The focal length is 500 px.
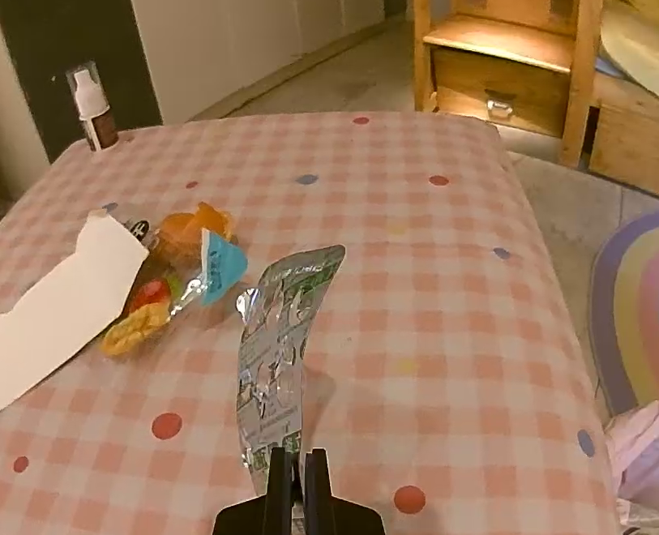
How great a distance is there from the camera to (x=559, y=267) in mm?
928

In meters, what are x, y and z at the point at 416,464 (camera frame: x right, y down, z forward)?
(0.037, 0.081, 0.195)

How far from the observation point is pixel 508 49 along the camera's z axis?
3.935 feet

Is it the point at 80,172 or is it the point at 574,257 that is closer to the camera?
the point at 80,172

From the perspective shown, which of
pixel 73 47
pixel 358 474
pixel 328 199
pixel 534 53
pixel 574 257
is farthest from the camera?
pixel 534 53

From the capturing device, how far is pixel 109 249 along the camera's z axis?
0.294 m

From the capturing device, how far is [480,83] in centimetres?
138.2

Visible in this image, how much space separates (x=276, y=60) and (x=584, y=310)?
1406 millimetres

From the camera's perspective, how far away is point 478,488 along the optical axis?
184 mm

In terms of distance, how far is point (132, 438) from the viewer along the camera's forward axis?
8.32 inches

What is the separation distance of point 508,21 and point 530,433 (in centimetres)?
157.0

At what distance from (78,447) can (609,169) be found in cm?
133.8

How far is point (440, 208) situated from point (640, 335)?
673mm

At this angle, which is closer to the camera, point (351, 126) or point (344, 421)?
point (344, 421)

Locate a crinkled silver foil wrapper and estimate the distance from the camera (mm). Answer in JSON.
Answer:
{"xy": [279, 344], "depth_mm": 137}

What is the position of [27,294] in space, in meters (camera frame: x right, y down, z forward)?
(-0.205, 0.012, 0.297)

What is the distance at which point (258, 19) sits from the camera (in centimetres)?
159.1

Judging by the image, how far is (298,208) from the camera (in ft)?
1.149
